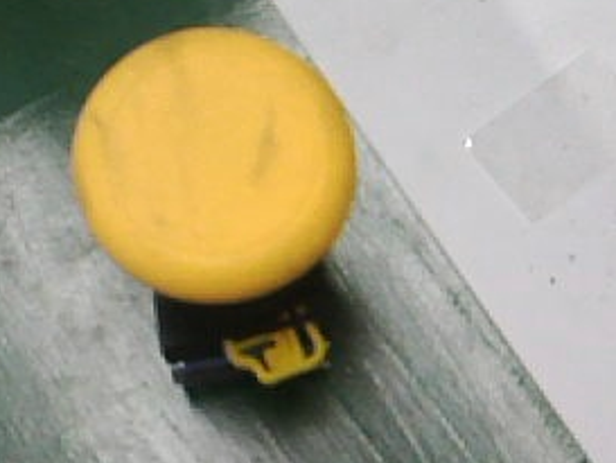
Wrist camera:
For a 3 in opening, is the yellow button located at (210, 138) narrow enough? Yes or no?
yes
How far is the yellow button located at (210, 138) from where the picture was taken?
5.9 in
